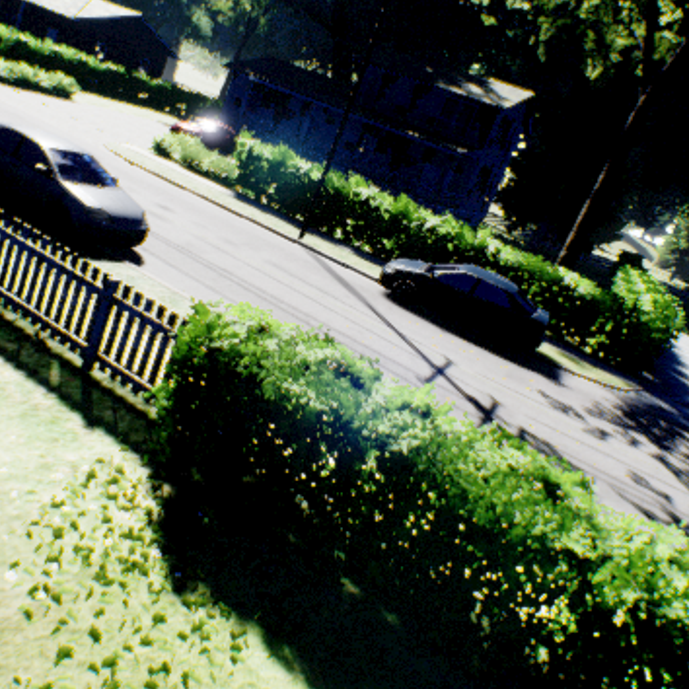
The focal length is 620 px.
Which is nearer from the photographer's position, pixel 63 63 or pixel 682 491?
pixel 682 491

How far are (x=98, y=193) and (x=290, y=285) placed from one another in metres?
5.12

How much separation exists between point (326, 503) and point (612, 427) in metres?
10.6

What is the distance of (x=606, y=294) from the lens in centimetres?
2047

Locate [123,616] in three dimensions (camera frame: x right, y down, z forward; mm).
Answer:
(-1662, 1982, 4908)

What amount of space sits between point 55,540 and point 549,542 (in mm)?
4082

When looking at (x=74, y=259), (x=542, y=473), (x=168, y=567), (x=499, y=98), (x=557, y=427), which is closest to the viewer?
(x=168, y=567)

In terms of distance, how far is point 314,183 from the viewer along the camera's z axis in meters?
23.5

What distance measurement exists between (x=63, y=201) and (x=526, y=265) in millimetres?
15015

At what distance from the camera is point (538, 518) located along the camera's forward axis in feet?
18.2

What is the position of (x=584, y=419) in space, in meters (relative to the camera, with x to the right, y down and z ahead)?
(5.29, 1.54, 14.34)

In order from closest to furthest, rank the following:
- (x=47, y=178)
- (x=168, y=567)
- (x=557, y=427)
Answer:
(x=168, y=567), (x=47, y=178), (x=557, y=427)

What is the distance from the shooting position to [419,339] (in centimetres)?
1527

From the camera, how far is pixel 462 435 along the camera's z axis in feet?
20.5

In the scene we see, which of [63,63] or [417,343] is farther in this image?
[63,63]

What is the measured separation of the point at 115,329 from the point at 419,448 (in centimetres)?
421

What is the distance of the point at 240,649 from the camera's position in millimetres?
5186

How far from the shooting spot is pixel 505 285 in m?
17.5

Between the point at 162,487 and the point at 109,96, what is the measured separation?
153 ft

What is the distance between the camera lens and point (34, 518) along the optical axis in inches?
218

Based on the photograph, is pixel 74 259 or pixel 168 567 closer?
pixel 168 567

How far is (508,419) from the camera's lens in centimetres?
1250

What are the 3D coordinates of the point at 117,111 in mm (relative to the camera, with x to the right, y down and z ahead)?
(-14342, -14758, 37157)
